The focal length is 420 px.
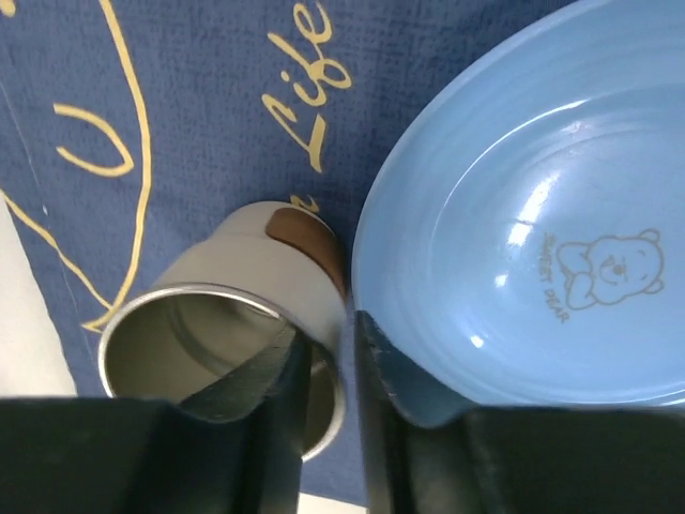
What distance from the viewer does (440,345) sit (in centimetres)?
20.1

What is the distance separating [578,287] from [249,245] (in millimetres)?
134

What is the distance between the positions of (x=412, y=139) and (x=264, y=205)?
0.225 ft

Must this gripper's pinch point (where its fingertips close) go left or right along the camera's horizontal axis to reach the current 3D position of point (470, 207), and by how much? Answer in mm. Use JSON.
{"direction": "right", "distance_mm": 54}

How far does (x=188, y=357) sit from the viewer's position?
0.17 meters

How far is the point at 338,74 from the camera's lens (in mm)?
150

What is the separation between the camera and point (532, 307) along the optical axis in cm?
18.2

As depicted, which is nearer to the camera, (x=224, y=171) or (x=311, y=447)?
(x=311, y=447)

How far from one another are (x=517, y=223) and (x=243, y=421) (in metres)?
0.14

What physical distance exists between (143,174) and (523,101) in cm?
16.1

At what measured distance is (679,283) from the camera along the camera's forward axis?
162mm

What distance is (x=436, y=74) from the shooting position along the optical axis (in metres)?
0.14

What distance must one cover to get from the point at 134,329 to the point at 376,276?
0.320 ft

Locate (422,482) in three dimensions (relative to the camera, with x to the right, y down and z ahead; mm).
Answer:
(12, 32, 61)

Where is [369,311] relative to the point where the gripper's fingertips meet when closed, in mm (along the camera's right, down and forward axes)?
(16, 3, 41)

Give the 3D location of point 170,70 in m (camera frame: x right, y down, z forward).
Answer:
(-0.067, -0.074, 0.162)

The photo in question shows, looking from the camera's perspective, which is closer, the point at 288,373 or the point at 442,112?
the point at 288,373

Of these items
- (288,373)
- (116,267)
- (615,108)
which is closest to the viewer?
(288,373)

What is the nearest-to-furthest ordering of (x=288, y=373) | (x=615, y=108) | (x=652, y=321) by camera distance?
1. (x=288, y=373)
2. (x=615, y=108)
3. (x=652, y=321)

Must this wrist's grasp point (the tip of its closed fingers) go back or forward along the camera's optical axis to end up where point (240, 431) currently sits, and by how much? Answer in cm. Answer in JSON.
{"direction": "back", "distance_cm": 8.6}

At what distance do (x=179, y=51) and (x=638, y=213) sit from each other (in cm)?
18.1

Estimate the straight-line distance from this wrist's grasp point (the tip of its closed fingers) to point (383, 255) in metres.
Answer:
0.04

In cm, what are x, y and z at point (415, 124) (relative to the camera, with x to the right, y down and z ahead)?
(2.6, -4.7, 14.6)

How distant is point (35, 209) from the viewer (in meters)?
0.22

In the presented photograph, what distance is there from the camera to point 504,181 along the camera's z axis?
155 mm

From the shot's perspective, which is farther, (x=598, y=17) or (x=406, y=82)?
(x=406, y=82)

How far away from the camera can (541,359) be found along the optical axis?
19.5 cm
